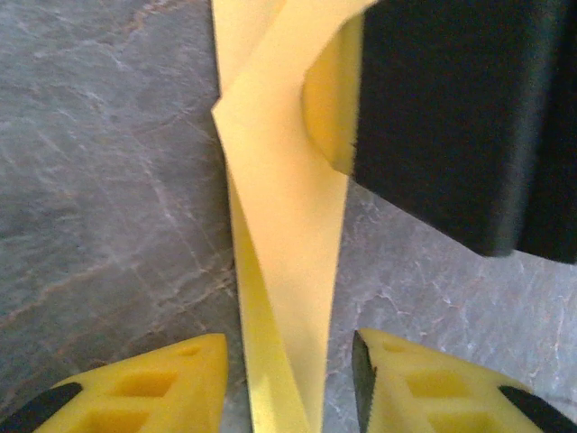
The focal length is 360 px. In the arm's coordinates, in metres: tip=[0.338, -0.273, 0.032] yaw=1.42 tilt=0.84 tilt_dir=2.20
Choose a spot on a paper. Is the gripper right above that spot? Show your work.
Paper: pixel (284, 226)
Spot straight below the gripper: (255, 337)
Offset right in the picture ≈ 0.011 m
Offset up in the picture ≈ 0.034 m
Picture right, in the arm's axes = (cos(yaw), sin(yaw)) = (cos(1.42), sin(1.42)) = (0.150, 0.989)
Picture up, in the arm's axes = (-sin(yaw), cos(yaw)) = (-0.989, 0.150)
Move = offset right · picture right + offset up · picture up = 0.011 · (0.150, 0.989) + 0.034 · (-0.989, 0.150) = (-0.032, 0.016) m
Target = tip + move = (0.338, -0.273) + (-0.032, 0.016) = (0.306, -0.257) m
Length of the move = √((-0.032)² + 0.016²) = 0.036 m
Lined up (within 0.02 m)? 0.036 ≥ 0.02, so no
